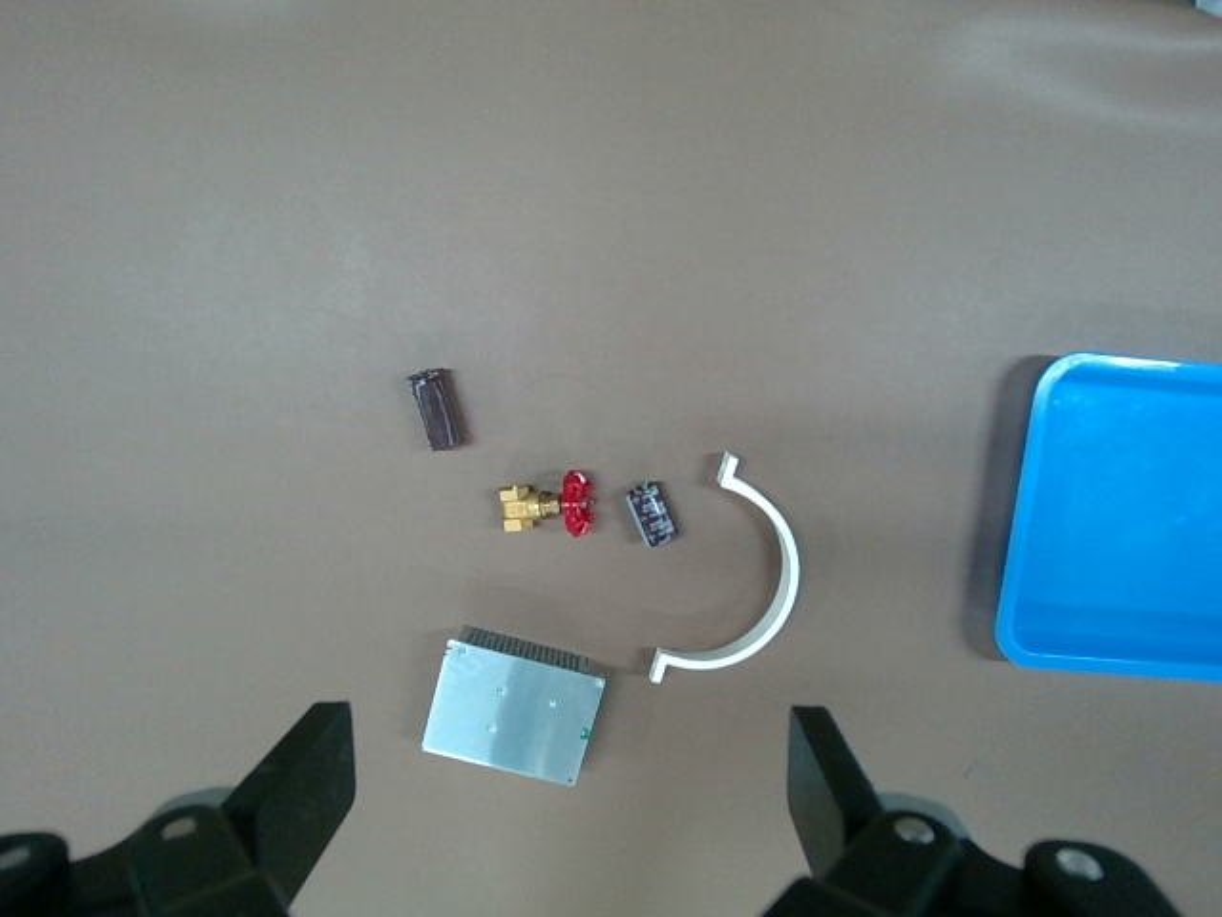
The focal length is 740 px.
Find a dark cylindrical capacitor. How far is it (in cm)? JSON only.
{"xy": [430, 386], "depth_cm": 57.4}
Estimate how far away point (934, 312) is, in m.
0.603
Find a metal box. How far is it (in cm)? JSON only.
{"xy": [516, 702], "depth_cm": 59.5}
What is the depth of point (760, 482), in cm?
61.7
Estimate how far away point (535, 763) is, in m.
0.602
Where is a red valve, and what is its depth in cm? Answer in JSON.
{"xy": [575, 491], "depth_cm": 57.2}
